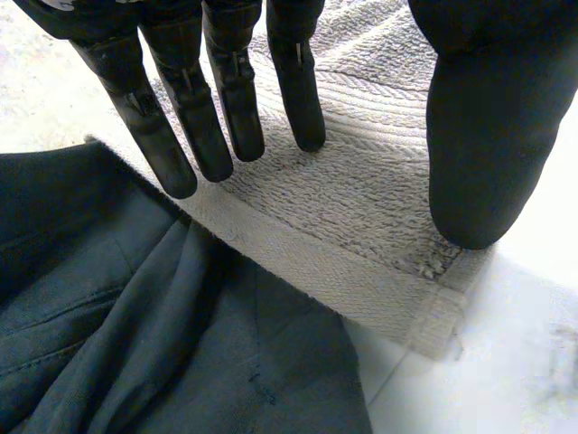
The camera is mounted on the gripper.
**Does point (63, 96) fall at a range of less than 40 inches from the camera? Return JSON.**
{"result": true}

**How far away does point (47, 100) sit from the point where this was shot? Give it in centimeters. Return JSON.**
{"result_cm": 47.7}

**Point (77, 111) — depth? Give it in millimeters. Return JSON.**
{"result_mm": 497}

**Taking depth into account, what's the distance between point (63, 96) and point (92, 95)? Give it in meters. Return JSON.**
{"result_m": 0.036}

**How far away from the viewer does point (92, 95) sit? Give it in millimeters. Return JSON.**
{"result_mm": 501}

